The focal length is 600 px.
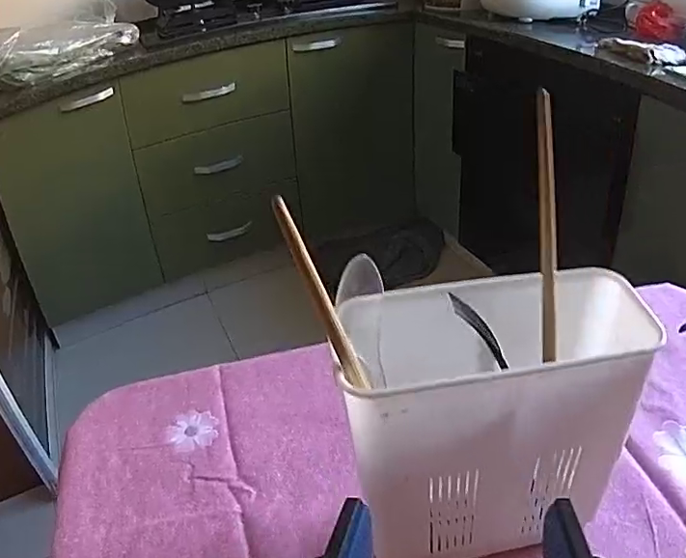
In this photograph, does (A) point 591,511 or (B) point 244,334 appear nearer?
(A) point 591,511

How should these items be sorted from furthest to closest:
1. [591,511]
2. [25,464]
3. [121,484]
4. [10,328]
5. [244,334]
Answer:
[244,334], [10,328], [25,464], [121,484], [591,511]

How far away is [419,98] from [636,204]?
0.89m

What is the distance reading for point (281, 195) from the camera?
6.023 ft

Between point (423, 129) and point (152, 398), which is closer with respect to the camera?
point (152, 398)

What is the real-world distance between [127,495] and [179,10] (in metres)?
1.67

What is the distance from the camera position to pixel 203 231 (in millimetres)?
1791

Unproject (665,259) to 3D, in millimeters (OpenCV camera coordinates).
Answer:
(630, -56, 1054)

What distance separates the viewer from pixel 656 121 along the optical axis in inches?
38.38

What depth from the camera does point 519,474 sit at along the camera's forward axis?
26.6 centimetres

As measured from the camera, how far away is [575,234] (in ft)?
4.22

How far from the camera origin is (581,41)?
47.65 inches

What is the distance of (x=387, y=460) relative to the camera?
24.7cm

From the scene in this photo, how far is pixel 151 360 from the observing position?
5.412 ft

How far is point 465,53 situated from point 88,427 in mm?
1369

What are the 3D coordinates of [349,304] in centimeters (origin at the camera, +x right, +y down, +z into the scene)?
(0.3, 1.1, 26.8)

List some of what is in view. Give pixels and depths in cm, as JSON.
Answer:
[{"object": "table", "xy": [192, 512], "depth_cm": 36.9}, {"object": "black fork", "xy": [477, 328], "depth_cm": 27.8}, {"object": "white spoon", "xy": [359, 279], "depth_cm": 25.9}, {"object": "white slotted utensil holder", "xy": [500, 435], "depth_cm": 24.6}]

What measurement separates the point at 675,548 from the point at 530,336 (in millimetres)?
175
